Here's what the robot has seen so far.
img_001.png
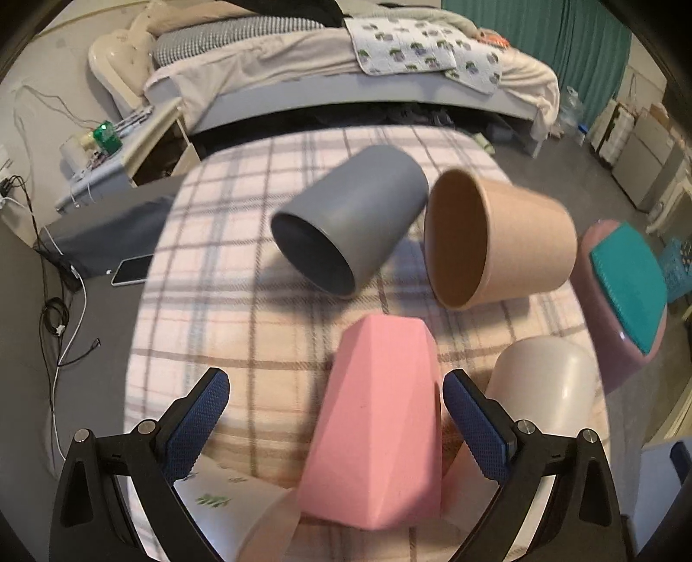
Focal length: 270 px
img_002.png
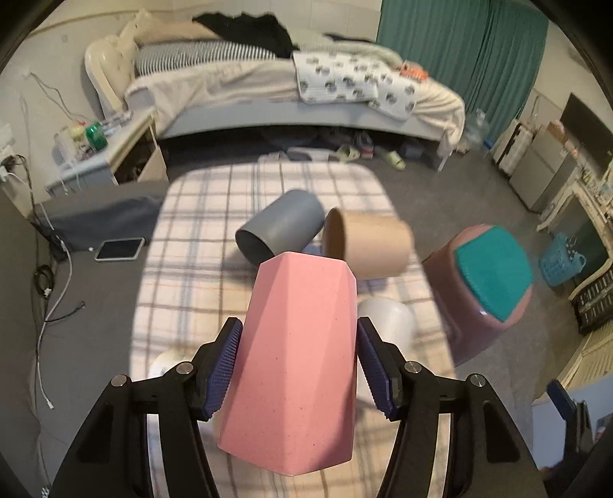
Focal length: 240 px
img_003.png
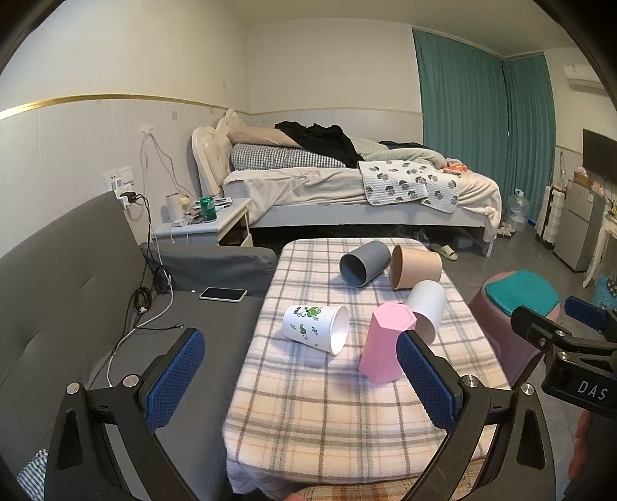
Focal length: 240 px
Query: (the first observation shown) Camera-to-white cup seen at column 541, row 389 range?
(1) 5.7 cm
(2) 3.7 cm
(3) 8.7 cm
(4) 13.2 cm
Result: (3)
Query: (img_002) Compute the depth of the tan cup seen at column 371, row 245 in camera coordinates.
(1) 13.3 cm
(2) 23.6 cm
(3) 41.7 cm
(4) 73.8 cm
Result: (2)
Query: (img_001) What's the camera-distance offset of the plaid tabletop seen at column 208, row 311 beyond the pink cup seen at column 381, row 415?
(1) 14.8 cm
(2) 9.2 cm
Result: (2)
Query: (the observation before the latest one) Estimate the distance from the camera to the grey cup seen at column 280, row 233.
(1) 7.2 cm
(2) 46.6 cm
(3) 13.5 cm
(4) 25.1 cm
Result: (4)
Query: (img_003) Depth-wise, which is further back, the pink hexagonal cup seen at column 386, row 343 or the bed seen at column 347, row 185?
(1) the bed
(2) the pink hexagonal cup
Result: (1)
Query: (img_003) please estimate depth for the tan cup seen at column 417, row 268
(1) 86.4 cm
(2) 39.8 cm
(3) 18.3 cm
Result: (2)
